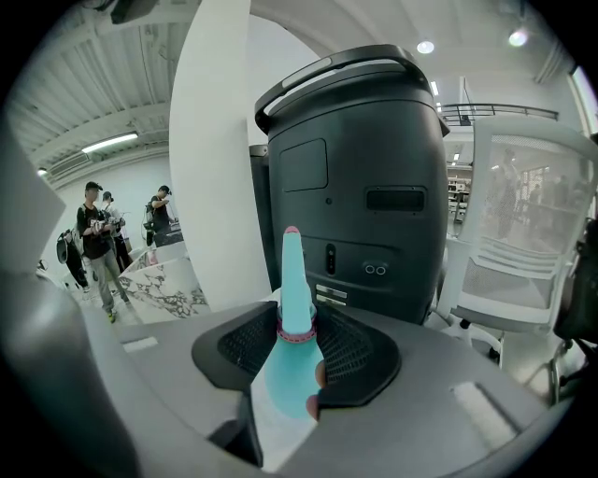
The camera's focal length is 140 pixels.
Pixel column 256, row 294 is how far from the camera?
Answer: 508 mm
Pixel column 256, row 235 is how far from the camera?
Answer: 472 mm
Pixel column 377, row 227 is how far from the camera?
Answer: 281 mm
Pixel column 372, row 297 is how far from the camera?
Answer: 322 mm
Pixel column 216, row 189 is how far from the camera?
Answer: 365 mm
Pixel column 290, row 291 is how far from the camera?
Answer: 89 mm
Work out how far pixel column 191, row 307 is from the camera's viewpoint.
Answer: 600 mm
